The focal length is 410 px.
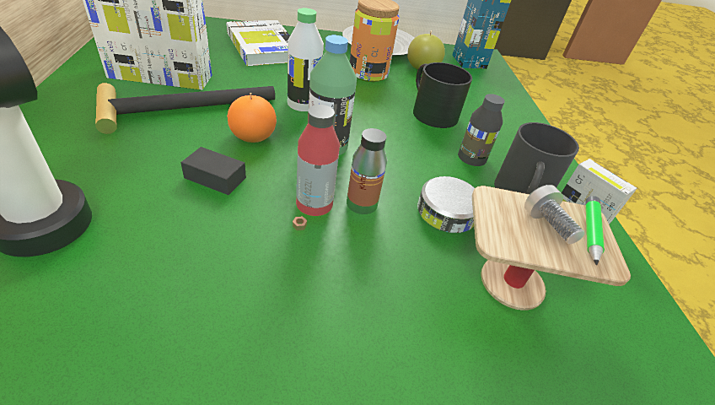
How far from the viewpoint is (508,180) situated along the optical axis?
0.602 meters

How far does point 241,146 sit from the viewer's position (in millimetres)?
632

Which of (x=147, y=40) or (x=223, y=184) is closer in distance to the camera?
(x=223, y=184)

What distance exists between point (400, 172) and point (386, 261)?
182 millimetres

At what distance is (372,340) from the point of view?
1.376ft

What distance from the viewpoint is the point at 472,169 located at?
66.4cm

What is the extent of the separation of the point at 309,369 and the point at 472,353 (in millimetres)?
168

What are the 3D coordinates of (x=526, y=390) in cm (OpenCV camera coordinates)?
(16.6, 18.4, 40.1)

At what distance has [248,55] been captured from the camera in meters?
0.820

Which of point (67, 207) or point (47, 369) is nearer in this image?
point (47, 369)

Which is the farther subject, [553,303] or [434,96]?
[434,96]

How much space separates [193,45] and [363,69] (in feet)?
1.052

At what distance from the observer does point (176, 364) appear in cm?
37.7

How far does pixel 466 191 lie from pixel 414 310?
197 millimetres

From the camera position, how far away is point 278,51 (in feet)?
2.770

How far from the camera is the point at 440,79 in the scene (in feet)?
2.536

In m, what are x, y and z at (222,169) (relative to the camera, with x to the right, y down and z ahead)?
(-0.180, -0.044, 0.542)
